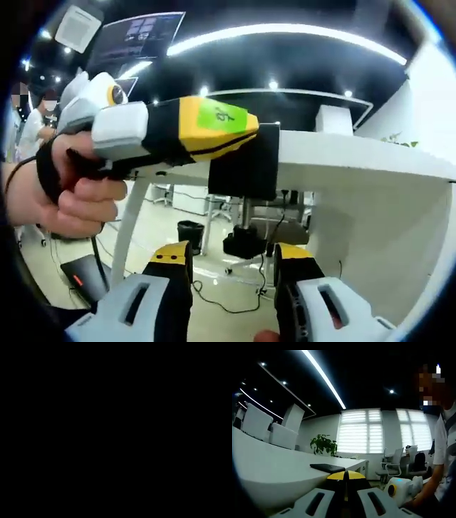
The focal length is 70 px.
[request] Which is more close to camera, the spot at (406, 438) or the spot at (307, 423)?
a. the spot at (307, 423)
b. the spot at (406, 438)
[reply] b
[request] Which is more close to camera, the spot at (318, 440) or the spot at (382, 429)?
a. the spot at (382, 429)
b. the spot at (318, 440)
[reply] b
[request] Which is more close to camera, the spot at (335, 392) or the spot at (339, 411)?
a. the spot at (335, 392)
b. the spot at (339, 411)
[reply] a
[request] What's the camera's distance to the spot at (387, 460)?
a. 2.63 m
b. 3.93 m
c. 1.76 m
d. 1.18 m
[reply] c
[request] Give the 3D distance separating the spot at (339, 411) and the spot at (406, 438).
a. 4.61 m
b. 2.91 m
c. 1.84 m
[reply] b
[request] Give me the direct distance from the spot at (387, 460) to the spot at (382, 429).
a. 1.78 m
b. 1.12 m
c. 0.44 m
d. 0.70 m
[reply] b
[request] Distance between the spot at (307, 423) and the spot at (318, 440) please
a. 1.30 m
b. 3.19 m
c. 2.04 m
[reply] b
